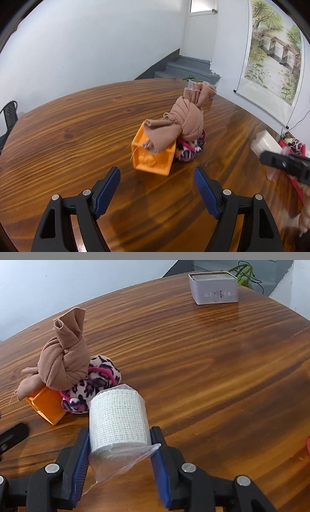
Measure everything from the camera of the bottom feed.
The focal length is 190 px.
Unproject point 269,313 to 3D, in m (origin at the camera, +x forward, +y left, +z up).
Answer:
(0.339, -0.258, 0.152)

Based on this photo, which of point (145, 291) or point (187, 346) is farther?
point (145, 291)

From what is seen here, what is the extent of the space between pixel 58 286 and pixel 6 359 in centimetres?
142.3

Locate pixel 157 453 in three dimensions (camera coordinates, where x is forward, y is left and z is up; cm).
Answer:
(9.3, -0.2, -3.5)

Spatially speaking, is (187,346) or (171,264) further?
(171,264)

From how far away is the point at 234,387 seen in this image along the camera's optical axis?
22.3cm

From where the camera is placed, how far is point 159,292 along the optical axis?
0.517 meters

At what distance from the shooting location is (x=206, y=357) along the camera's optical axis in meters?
0.272

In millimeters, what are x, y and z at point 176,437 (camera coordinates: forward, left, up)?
(190, -24, -52)

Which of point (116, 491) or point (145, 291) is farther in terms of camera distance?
point (145, 291)

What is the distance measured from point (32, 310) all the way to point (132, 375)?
6.116 ft

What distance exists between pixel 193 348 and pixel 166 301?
0.225m

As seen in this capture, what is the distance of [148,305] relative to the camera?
1.482 ft

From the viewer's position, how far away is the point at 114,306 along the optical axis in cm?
49.4

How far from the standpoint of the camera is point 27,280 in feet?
4.247

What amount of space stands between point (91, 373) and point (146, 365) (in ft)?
0.292

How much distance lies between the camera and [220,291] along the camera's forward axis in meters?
0.377

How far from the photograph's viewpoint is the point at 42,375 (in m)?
0.178

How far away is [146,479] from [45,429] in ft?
0.506

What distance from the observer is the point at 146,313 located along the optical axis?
421 mm

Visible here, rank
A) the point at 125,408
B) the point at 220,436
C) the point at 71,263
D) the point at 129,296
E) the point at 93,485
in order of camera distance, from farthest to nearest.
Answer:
the point at 71,263, the point at 129,296, the point at 220,436, the point at 93,485, the point at 125,408

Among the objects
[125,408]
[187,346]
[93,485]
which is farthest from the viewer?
[187,346]

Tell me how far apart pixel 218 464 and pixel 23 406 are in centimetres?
30.2
